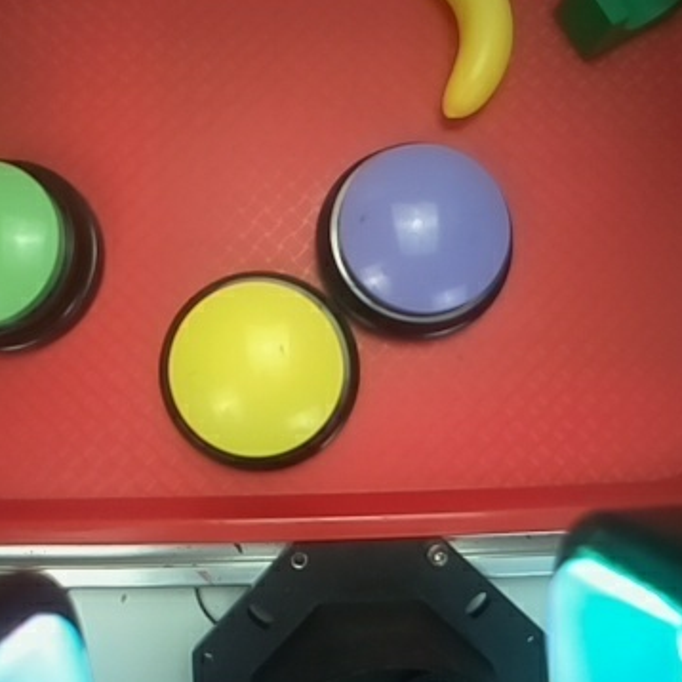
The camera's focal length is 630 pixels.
Before I do anything, I need to know how wide the yellow button is. -> approx. 7.7cm
Estimate how far from the lens the yellow button is. -> approx. 24.4cm
